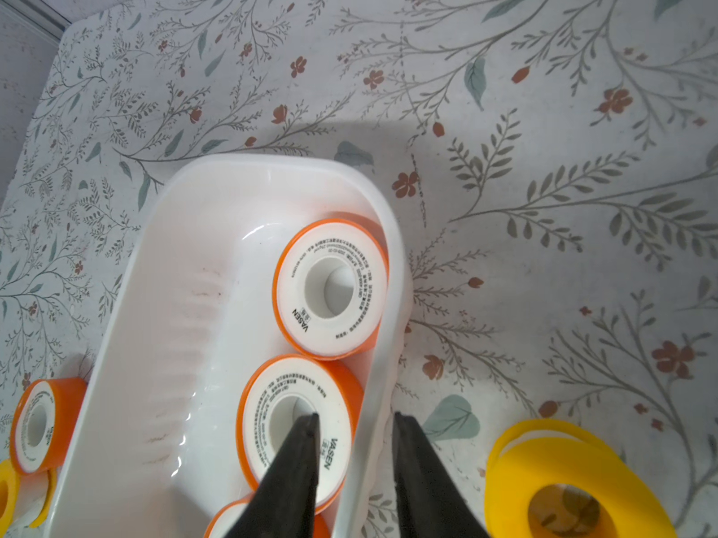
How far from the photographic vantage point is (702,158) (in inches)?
5.28

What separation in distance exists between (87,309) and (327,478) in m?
0.309

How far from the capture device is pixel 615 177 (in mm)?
145

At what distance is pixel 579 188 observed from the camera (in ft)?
0.493

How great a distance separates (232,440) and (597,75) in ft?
0.960

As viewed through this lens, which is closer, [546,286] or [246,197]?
[546,286]

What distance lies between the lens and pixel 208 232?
20.3 cm

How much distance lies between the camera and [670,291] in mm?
131

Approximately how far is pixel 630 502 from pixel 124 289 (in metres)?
0.246

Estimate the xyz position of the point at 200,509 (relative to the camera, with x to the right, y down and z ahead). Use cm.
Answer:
(-10.5, 14.9, 20.1)

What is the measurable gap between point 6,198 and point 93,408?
0.500 m

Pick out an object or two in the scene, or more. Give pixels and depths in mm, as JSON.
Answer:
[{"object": "shallow white plastic tub", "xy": [151, 327], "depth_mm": 187}]

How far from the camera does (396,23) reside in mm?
213

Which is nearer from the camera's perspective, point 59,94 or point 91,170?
point 91,170

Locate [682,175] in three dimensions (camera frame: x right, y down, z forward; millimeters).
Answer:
(145, -39, 136)

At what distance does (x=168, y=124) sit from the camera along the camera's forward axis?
1.003ft

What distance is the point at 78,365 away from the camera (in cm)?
29.2

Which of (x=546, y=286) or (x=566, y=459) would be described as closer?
(x=566, y=459)
